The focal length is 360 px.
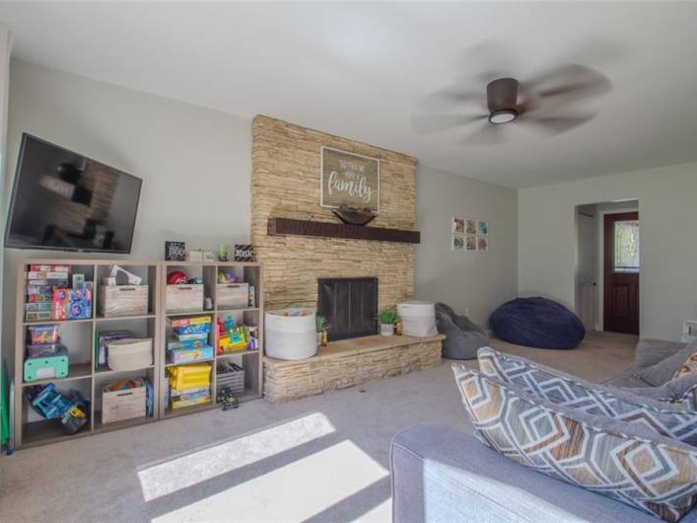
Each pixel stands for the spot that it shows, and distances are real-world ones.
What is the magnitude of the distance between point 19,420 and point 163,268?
1.20m

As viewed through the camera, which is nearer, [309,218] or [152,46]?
[152,46]

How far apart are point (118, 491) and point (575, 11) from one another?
11.2 ft

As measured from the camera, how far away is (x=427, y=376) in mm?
3671

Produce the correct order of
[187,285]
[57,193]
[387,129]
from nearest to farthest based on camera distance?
[57,193]
[187,285]
[387,129]

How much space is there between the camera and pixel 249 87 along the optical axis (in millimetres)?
2786

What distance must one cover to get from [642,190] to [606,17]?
13.9ft

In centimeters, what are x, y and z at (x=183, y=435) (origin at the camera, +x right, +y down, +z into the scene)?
(-108, 114, 237)

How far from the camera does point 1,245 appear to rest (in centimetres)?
173

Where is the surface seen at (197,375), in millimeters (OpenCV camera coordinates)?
(-1171, 883, 2795)

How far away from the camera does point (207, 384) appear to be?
284 centimetres

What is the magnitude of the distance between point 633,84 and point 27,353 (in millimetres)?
4521

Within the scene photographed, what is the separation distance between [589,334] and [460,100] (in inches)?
200

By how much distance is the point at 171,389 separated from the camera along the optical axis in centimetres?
275

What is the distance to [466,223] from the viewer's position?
5572 millimetres

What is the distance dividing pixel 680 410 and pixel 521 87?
2445mm

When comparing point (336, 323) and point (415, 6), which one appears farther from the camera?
point (336, 323)

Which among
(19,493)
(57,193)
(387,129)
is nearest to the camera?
(19,493)

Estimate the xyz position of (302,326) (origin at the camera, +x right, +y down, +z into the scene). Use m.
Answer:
(-0.39, 0.54, 3.02)

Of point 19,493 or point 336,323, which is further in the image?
point 336,323

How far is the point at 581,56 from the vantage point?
7.64 feet

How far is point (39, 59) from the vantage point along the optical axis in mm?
2422

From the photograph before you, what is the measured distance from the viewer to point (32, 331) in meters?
2.25
